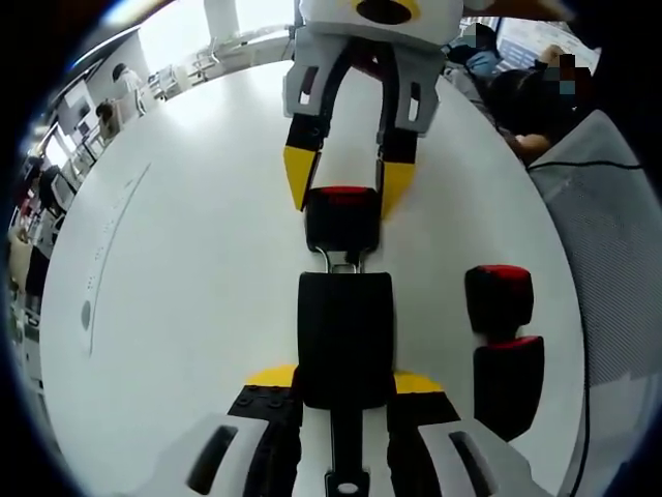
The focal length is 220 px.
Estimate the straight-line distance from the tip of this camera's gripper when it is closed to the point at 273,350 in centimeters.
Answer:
4.9

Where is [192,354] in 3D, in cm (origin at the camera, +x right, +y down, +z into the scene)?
(-10.8, 6.5, 12.3)

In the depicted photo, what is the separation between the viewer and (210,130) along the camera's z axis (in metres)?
0.230

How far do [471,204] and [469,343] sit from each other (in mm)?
123

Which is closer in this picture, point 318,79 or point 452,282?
point 318,79

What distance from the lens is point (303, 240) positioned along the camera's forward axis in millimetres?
157

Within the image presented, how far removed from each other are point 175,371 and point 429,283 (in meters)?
0.202

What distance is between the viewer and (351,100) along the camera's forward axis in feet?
0.804

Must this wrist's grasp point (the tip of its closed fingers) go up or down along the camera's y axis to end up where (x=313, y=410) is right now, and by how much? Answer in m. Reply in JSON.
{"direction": "down", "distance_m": 0.031}

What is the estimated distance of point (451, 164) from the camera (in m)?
0.193

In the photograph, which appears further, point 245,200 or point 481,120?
point 481,120

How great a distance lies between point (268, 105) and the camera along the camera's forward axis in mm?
247

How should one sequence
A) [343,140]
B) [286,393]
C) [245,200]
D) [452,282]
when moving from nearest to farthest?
[286,393], [452,282], [245,200], [343,140]

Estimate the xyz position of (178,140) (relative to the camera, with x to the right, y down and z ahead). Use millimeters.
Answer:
(-258, -197, 232)

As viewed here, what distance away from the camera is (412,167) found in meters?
0.133

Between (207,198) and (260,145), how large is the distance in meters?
0.083

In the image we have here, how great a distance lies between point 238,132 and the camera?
22.0 centimetres

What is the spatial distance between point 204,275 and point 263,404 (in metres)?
0.120

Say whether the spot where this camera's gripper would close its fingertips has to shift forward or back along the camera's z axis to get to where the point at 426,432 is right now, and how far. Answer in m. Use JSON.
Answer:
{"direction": "back", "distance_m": 0.065}

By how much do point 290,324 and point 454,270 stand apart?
0.122 m

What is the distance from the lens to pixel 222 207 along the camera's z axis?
6.74 inches

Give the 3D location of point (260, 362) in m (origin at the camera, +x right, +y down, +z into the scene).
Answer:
(-0.052, 0.063, 0.124)

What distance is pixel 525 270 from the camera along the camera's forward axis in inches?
4.66

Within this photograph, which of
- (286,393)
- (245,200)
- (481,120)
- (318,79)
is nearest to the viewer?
(286,393)

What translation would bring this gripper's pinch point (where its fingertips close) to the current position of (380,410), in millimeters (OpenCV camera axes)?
(20, 30, -4)

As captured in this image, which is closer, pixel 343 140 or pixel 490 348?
pixel 490 348

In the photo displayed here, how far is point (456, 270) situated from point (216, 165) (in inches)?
10.06
